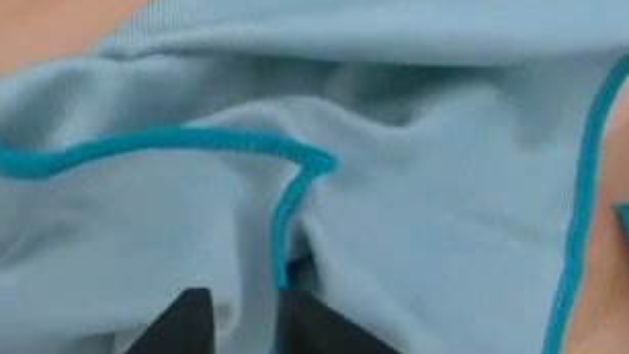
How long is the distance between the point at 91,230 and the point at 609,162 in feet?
0.629

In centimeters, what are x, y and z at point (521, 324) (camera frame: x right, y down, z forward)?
(6.5, 4.8, 23.0)

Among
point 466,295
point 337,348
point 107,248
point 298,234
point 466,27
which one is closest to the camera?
point 337,348

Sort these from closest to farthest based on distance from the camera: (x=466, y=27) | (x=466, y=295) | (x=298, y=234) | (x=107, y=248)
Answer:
(x=107, y=248) < (x=298, y=234) < (x=466, y=27) < (x=466, y=295)

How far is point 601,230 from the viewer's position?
0.252 m

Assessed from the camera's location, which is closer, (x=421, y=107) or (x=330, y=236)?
(x=330, y=236)

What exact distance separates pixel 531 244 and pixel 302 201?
9.9 centimetres

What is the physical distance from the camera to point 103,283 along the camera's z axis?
0.462ft

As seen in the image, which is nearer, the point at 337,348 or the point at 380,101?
the point at 337,348

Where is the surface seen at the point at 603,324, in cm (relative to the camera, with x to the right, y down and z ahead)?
(9.6, 5.0, 24.4)

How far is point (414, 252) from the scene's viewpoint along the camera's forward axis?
0.716 feet

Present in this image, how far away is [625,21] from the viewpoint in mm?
215

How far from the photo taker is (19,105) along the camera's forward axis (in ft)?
0.504

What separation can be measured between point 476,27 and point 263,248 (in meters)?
0.089

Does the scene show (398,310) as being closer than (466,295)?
Yes

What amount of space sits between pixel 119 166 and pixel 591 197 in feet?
0.562

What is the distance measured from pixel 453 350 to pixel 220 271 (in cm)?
9.6

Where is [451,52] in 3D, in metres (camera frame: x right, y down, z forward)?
(0.037, -0.035, 0.201)

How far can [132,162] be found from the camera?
0.151 metres

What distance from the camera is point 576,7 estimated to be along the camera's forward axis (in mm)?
212

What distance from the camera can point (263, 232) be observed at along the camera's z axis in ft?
0.554

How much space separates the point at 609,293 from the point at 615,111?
0.066 meters

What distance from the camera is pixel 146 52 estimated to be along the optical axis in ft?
0.562
